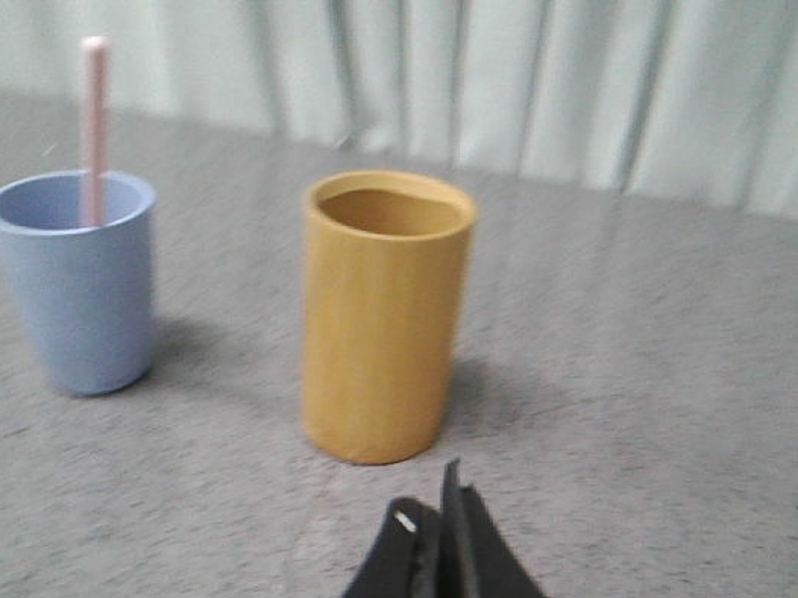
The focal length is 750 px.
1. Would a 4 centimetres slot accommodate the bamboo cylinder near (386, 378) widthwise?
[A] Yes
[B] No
[B] No
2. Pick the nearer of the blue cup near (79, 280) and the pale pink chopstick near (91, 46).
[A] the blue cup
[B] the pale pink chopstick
[B] the pale pink chopstick
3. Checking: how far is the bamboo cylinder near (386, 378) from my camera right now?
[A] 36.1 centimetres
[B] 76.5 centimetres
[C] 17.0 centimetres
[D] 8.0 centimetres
[A] 36.1 centimetres
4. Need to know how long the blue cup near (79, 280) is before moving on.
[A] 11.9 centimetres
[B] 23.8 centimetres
[A] 11.9 centimetres
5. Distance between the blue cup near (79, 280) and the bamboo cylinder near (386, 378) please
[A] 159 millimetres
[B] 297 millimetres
[A] 159 millimetres
